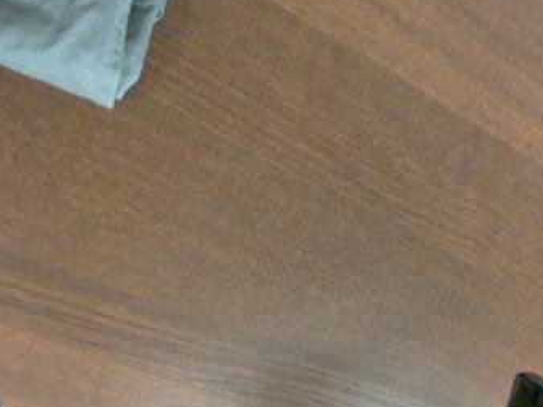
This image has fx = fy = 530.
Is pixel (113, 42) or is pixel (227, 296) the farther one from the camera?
pixel (227, 296)

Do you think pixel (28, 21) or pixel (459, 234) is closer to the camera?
pixel (28, 21)

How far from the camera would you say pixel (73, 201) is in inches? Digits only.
13.8

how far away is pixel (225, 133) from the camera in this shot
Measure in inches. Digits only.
15.0

